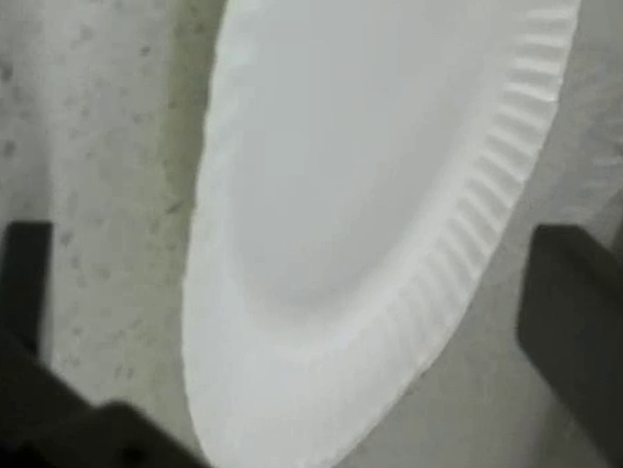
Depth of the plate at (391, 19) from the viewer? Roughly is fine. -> The camera is 25 centimetres from the plate at (391, 19).
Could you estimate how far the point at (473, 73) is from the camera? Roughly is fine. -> The depth is 31 centimetres.
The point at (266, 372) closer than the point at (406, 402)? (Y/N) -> Y.
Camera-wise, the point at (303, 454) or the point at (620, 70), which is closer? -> That would be the point at (303, 454).
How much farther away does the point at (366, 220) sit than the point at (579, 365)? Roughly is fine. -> Roughly 12 centimetres farther from the camera.
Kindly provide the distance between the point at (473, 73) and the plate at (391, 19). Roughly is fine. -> They're about 7 centimetres apart.
